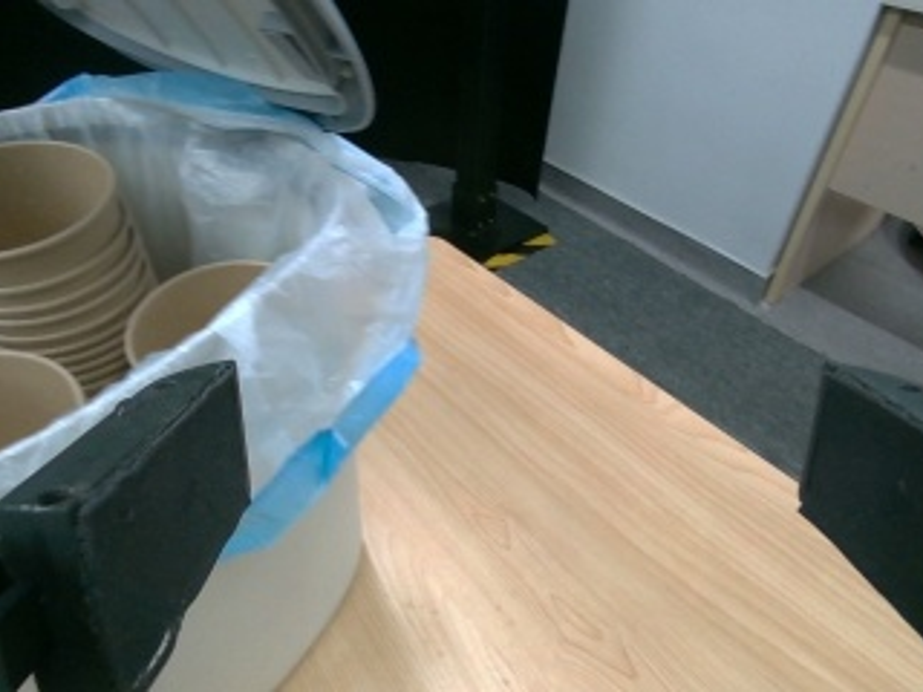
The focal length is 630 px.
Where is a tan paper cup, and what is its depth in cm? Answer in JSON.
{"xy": [191, 295], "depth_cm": 26.1}
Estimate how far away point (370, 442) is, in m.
0.446
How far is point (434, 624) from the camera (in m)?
0.352
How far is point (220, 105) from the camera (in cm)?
24.7
